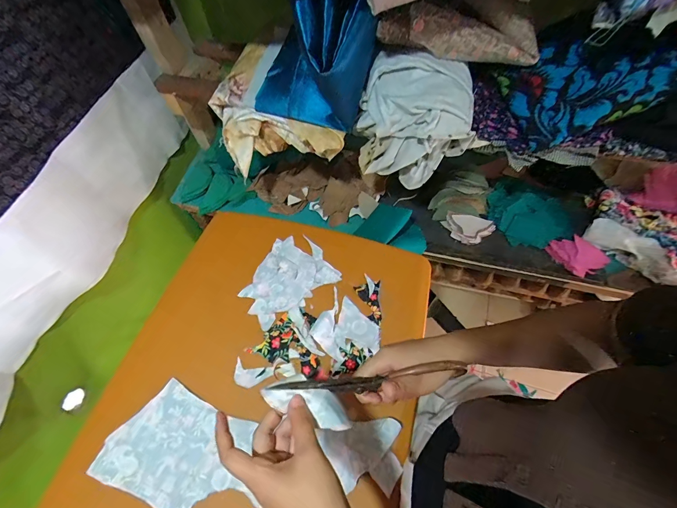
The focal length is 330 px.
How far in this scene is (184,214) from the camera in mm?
947

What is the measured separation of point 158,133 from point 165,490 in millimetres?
781

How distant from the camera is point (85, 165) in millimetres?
652

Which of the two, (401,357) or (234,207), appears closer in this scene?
(401,357)

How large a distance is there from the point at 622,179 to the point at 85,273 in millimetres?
1267

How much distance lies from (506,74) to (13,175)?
0.821 m

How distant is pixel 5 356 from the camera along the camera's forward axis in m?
0.602

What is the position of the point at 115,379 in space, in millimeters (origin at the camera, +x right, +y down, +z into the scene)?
(-544, 306, 798)

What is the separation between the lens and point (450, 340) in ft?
1.119

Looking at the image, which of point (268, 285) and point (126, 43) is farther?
point (126, 43)

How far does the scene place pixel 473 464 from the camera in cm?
28.6

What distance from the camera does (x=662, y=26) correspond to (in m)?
0.377

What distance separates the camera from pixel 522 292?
0.938 meters

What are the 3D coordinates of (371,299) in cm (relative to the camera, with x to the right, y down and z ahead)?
(5.9, 8.2, 58.9)

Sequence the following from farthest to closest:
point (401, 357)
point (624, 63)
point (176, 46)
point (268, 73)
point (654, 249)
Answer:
point (176, 46), point (654, 249), point (268, 73), point (624, 63), point (401, 357)

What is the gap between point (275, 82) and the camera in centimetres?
57.0

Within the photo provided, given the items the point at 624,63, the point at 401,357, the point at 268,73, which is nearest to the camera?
the point at 401,357

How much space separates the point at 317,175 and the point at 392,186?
0.196 metres

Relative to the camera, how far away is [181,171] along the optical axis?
904 mm

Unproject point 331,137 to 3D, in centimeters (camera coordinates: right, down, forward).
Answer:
(-1.2, -20.2, 56.6)

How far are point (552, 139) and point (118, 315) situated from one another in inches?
39.18

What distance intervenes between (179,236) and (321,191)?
44.7 centimetres

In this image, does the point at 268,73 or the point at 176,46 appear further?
the point at 176,46
